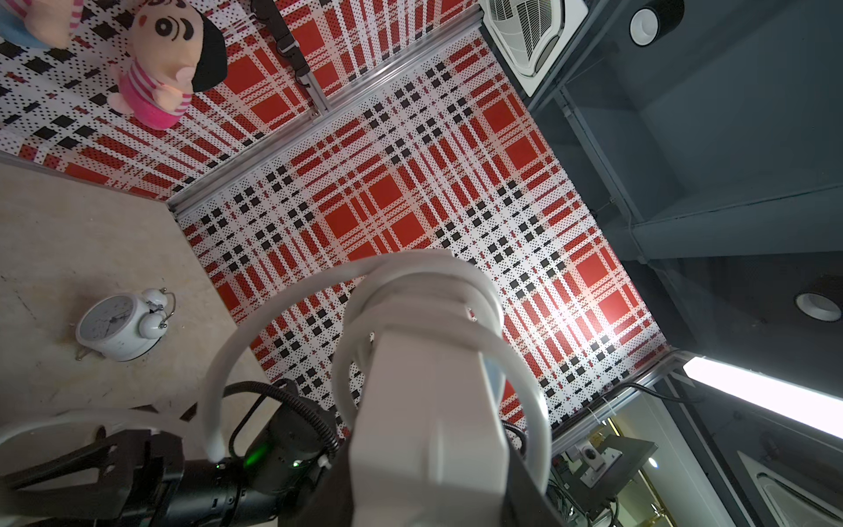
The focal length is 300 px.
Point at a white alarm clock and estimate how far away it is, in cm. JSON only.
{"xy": [121, 326], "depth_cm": 39.6}
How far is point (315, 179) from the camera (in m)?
0.81
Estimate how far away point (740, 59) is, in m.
1.97
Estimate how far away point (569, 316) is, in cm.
81.3
